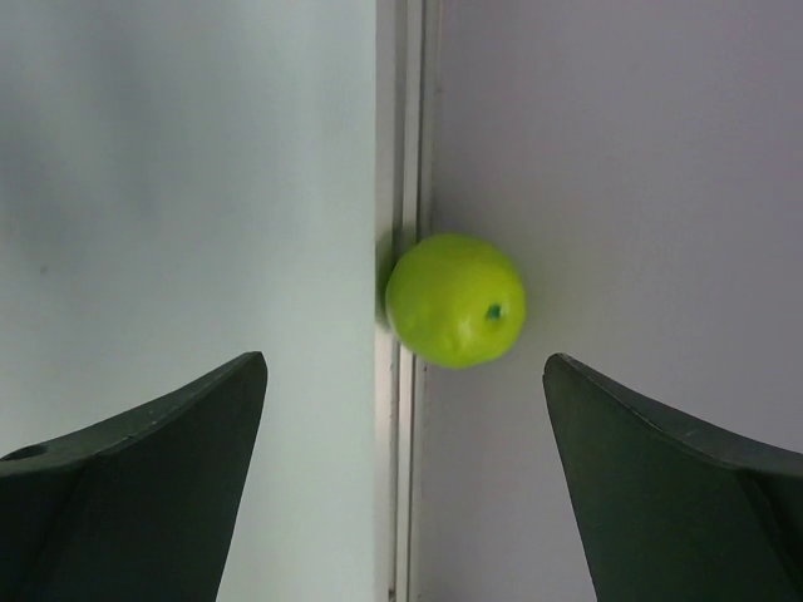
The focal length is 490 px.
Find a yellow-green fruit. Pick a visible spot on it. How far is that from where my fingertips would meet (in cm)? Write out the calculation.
Where the fingertips would meet: at (403, 360), depth ≈ 14.9 cm
Yellow-green fruit: at (456, 304), depth ≈ 24.6 cm
Ahead = object depth − fingertip depth = 24.6 − 14.9 = 9.7 cm
Right of the fingertips ≈ 2.6 cm
Down from the fingertips ≈ -1.7 cm
Straight-line distance = √(ahead² + right² + down²) = √(9.7² + 2.6² + (-1.7)²) = 10.2 cm
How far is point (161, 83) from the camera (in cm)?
17.7
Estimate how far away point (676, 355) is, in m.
0.23
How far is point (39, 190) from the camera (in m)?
0.16
